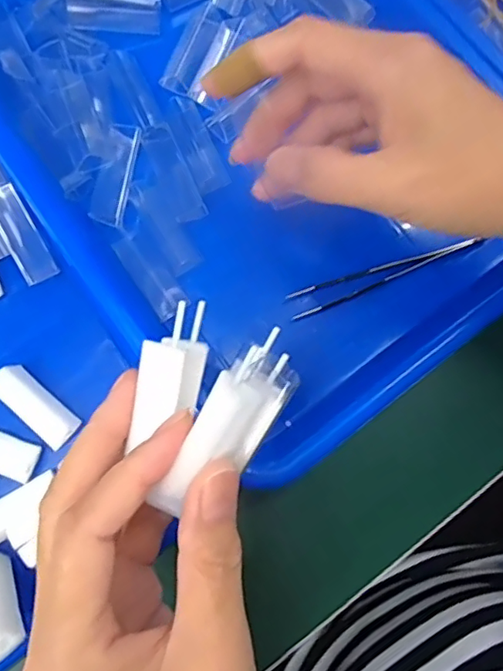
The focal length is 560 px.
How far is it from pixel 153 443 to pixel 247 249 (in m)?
0.14

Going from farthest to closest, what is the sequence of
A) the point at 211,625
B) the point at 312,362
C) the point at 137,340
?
the point at 312,362, the point at 137,340, the point at 211,625

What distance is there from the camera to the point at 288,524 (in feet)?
1.19

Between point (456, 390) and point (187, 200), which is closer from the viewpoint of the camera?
point (187, 200)

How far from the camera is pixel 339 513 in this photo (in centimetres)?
36.8

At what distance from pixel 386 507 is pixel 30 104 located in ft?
1.06

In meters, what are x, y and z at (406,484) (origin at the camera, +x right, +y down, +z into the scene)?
(0.099, 0.094, 0.367)

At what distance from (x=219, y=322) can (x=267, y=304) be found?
2.7 centimetres

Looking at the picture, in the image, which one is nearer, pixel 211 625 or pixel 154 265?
pixel 211 625

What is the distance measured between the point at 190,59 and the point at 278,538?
0.977 feet

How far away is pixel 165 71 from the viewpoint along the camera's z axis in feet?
1.04

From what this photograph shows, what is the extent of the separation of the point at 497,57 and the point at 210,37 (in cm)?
16.5

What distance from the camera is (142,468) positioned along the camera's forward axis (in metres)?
0.19

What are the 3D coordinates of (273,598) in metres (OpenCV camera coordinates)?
(0.013, 0.154, 0.346)

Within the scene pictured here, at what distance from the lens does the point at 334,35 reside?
0.653 feet

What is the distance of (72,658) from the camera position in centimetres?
17.2

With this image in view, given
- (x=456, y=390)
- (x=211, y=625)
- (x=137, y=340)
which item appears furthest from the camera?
(x=456, y=390)

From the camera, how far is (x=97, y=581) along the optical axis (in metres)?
0.18

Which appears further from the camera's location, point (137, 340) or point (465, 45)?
point (465, 45)

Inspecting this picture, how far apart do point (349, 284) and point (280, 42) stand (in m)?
0.13

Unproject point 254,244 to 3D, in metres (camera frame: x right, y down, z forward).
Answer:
(0.002, -0.050, 0.301)

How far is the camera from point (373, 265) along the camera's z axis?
295 mm

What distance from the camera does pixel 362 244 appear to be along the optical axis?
0.30 metres
